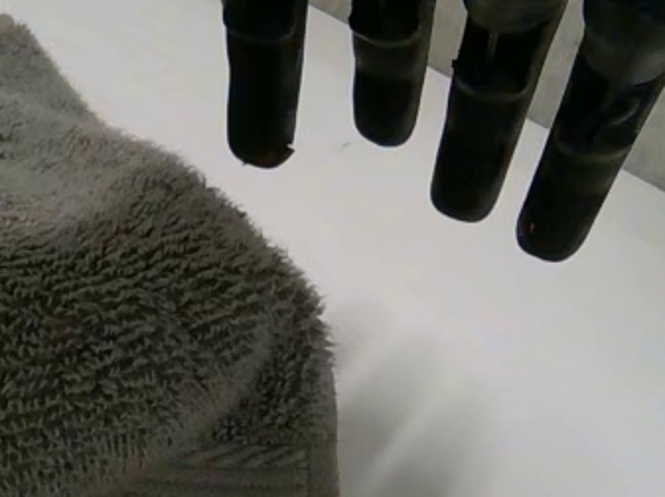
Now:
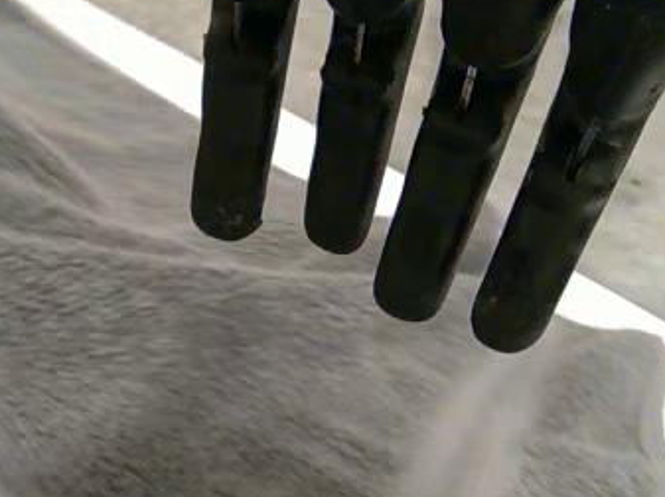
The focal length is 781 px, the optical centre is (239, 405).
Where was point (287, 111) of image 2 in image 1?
out of view
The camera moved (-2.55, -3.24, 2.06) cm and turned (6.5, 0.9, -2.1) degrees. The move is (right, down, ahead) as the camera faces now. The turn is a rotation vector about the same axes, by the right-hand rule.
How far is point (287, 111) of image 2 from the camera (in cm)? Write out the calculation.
In image 1: out of view, so can't triangulate
Depth ≈ 69.5 cm
